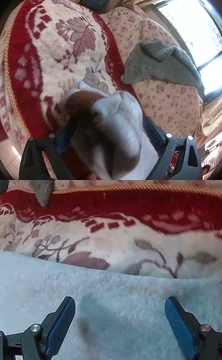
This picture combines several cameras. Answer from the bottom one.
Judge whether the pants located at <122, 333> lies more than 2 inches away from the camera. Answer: Yep
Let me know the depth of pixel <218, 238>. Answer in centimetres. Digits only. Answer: 16.9
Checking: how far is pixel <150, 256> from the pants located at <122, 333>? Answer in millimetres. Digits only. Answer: 120
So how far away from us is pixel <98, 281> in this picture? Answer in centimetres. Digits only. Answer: 13.9
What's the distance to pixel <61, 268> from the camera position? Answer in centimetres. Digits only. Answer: 16.2
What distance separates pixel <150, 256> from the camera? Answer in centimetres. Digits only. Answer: 19.5
